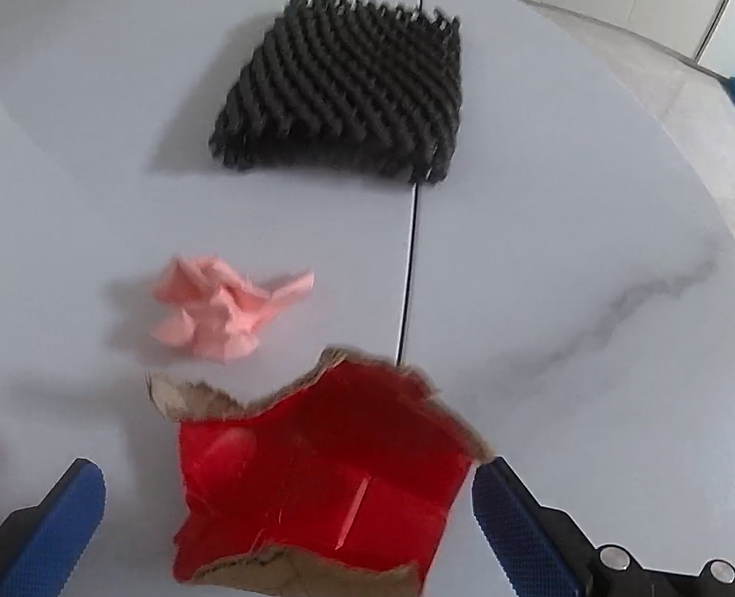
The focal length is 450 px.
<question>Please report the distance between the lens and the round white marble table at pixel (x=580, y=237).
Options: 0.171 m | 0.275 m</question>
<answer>0.171 m</answer>
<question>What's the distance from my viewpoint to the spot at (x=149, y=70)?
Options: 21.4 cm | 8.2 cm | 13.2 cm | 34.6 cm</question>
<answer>21.4 cm</answer>
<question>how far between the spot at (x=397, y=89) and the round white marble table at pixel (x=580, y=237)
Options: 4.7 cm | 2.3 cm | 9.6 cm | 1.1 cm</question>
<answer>9.6 cm</answer>
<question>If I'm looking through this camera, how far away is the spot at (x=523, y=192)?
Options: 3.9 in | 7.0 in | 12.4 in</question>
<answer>7.0 in</answer>
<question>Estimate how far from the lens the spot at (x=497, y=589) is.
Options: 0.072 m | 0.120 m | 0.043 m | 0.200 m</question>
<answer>0.120 m</answer>
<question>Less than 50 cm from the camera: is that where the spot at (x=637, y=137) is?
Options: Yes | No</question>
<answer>Yes</answer>
